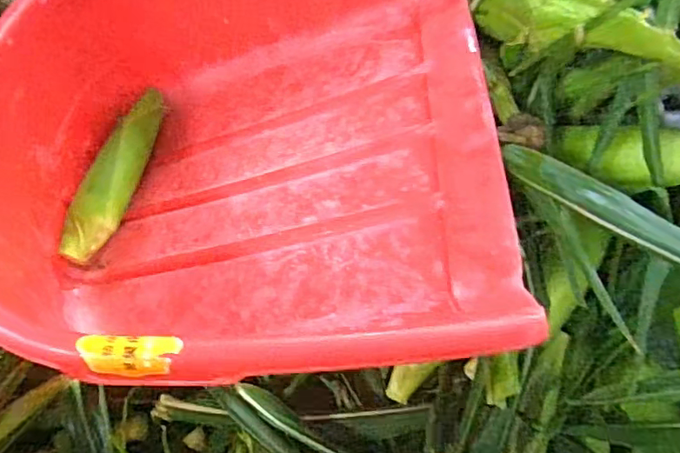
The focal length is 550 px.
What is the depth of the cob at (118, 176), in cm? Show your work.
Edges: (154, 88), (71, 262)
True span ~ 22.6 cm
Span in pixels = sqrt((154 - 71)**2 + (262 - 88)**2) = 193 px
Distance = focal length * true span / span in pixels = 550 * 22.6 / 193 = 64.4 cm
